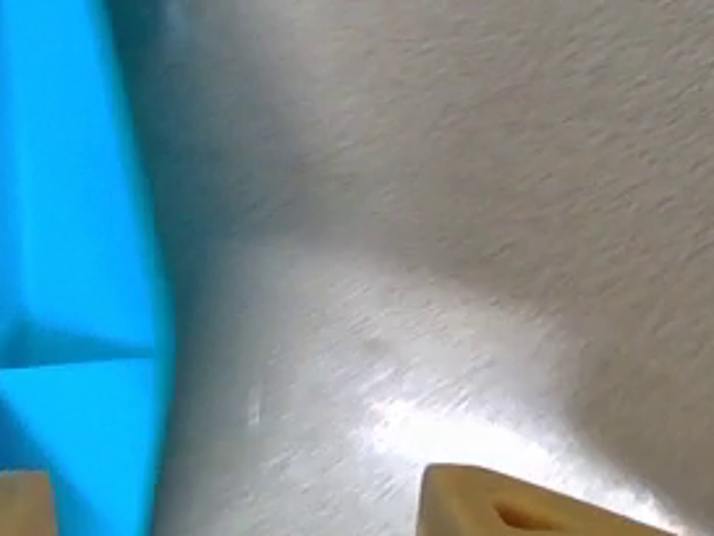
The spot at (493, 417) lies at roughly 11.0 cm from the camera.
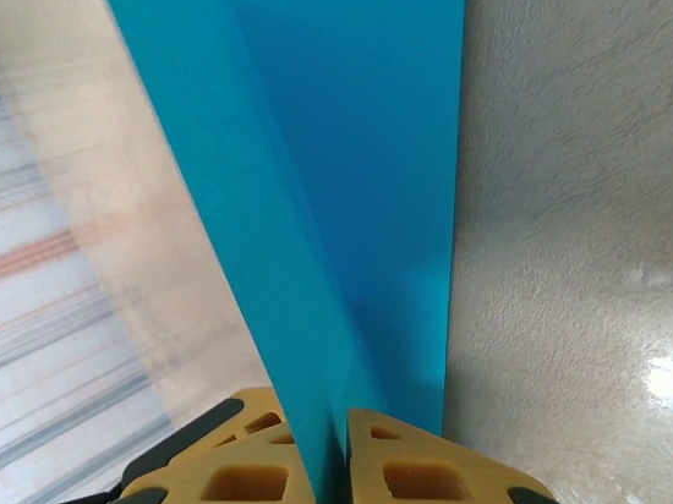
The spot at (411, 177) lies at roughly 11.9 cm from the camera.
